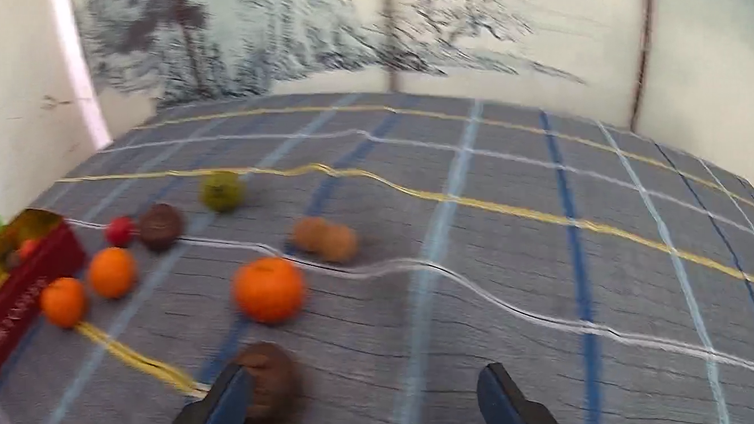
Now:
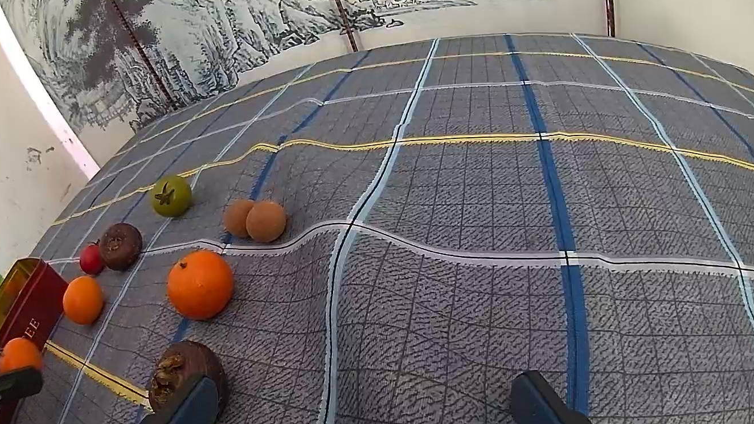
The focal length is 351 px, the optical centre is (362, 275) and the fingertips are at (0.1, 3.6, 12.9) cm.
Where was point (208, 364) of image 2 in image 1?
[287, 368]
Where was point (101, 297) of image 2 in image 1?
[132, 275]
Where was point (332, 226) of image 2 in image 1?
[413, 264]
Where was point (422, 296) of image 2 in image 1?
[488, 338]
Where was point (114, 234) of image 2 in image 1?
[159, 213]
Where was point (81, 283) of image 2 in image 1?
[114, 255]
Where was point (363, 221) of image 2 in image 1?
[442, 265]
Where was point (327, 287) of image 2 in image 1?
[410, 320]
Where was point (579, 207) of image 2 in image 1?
[596, 288]
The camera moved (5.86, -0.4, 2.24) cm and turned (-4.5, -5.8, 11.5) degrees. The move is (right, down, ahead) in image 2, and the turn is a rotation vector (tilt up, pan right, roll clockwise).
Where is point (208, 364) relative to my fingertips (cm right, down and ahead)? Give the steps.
Match in image 1: (287, 368)
Lens distortion: too large to triangulate
Depth by eye: about 13.7 cm
Right of the camera: about -6.6 cm
Down from the camera: about 3.8 cm
Offset = (right, down, depth) - fingertips = (-6.6, 3.8, 13.7) - (0.1, 3.6, 12.9) = (-6.7, 0.2, 0.8) cm
Would the fingertips close on that exact spot? no
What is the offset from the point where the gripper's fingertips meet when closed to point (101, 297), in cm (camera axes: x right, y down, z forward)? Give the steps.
Match in image 1: (132, 275)
Lens distortion: too large to triangulate
Depth by eye: about 22.3 cm
Right of the camera: about -20.8 cm
Down from the camera: about 1.8 cm
Offset = (right, down, depth) - fingertips = (-20.8, 1.8, 22.3) - (0.1, 3.6, 12.9) = (-20.9, -1.8, 9.4) cm
Would the fingertips close on that exact spot? no
